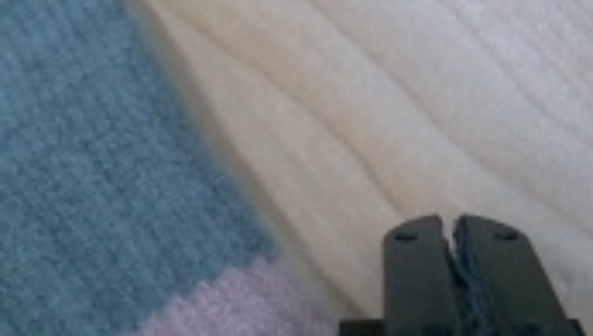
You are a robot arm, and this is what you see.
Q: Please estimate how far point (464, 5) lies from point (358, 53). I need it in centimetres. Roughly is fine. Don't use digits.
A: Two centimetres
Q: At what distance from the camera does point (485, 77) appear (centimetres)? Roughly is fine. Don't use digits.
A: Twelve centimetres
Q: Is point (221, 128) farther from the camera than point (203, 262), or is it the other way around?
A: Point (221, 128)
